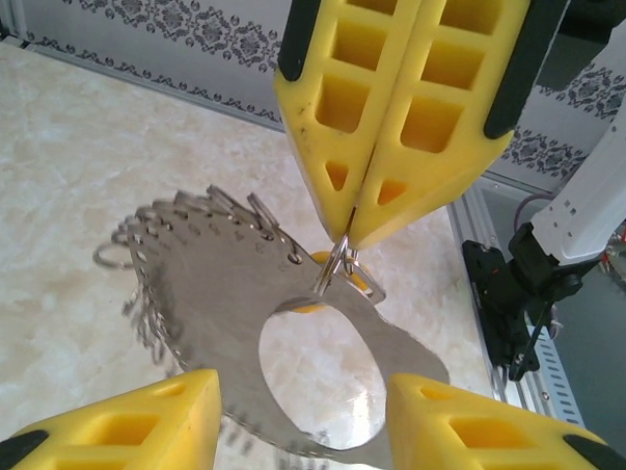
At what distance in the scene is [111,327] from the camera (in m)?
0.372

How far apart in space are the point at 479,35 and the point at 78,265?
1.372 ft

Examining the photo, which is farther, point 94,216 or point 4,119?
point 4,119

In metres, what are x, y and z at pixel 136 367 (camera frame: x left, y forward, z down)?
(0.158, 0.358, 0.119)

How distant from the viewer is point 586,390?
54.2 centimetres

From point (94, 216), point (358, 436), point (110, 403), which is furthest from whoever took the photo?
point (94, 216)

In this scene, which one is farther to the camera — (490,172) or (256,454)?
(490,172)

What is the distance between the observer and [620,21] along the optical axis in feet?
0.364

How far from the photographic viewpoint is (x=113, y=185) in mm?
470

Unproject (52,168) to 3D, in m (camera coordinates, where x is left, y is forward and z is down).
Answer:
(0.296, 0.453, -0.075)

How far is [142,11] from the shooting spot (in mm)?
604

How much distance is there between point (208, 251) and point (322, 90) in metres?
0.063

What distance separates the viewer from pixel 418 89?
3.27 inches

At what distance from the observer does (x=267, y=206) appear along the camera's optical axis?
0.540m

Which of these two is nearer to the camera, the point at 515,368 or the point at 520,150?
the point at 515,368

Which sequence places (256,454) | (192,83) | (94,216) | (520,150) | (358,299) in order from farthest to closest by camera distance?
(520,150)
(192,83)
(94,216)
(256,454)
(358,299)

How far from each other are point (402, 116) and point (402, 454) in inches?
2.70

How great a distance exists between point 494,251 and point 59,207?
1.975 ft

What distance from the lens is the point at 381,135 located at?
8.6 centimetres

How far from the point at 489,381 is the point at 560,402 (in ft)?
0.339

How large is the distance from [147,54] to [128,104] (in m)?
0.141

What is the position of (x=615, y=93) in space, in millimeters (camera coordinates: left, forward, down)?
(-499, 686, -234)

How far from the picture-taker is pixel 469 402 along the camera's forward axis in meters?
0.075
